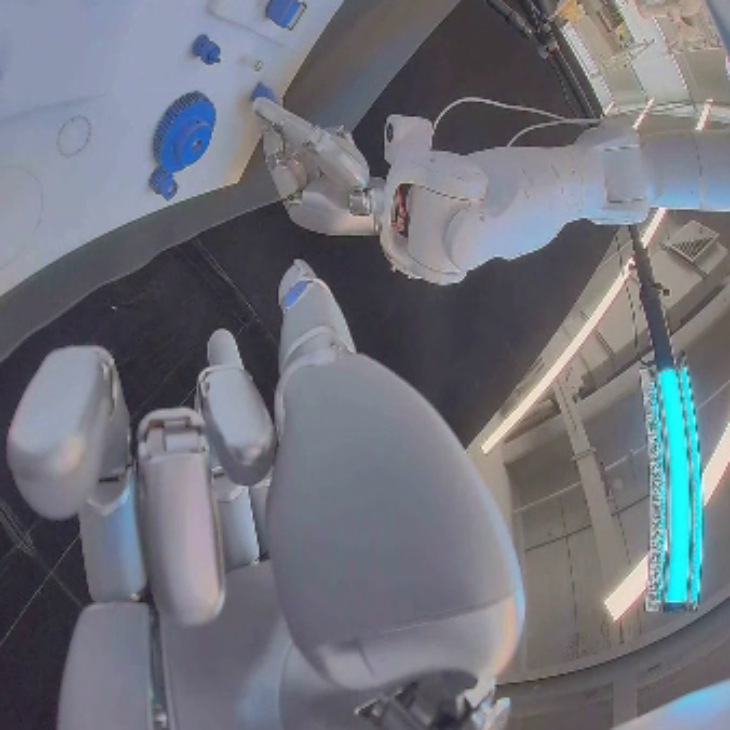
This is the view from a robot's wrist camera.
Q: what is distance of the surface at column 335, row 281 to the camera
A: Approximately 102.0 centimeters
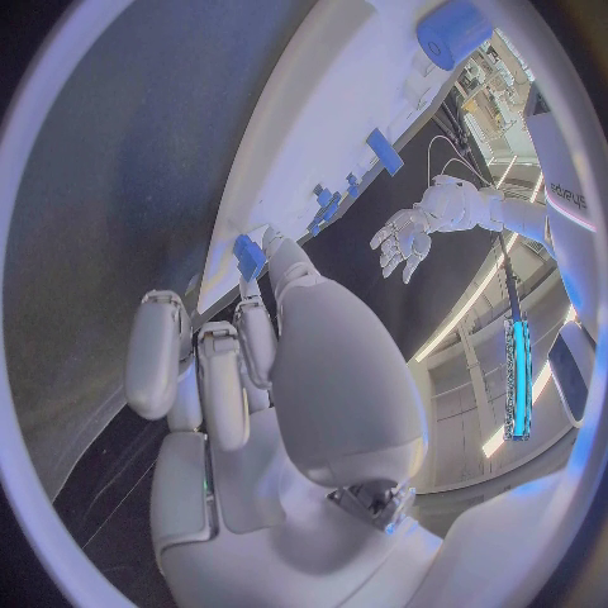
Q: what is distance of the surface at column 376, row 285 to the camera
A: Approximately 109.6 centimeters
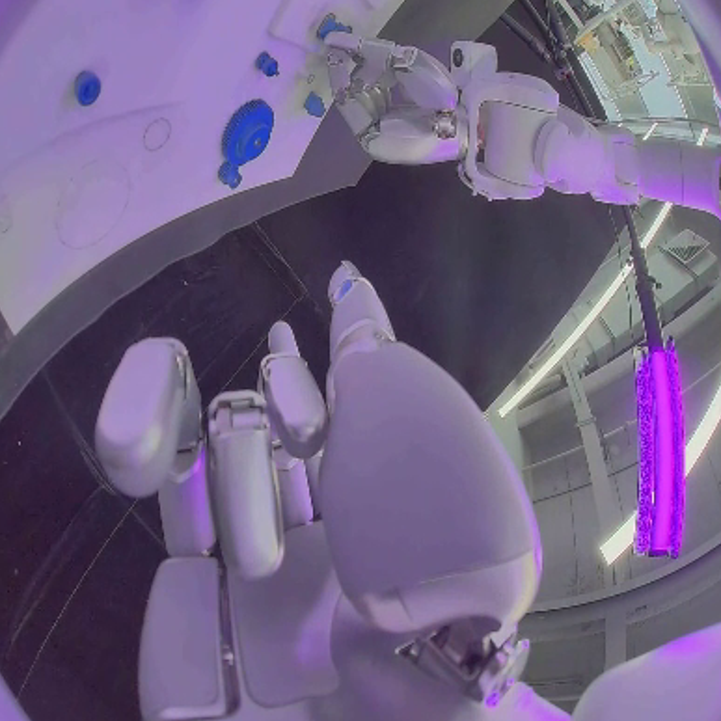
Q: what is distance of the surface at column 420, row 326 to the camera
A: Approximately 112.6 centimeters
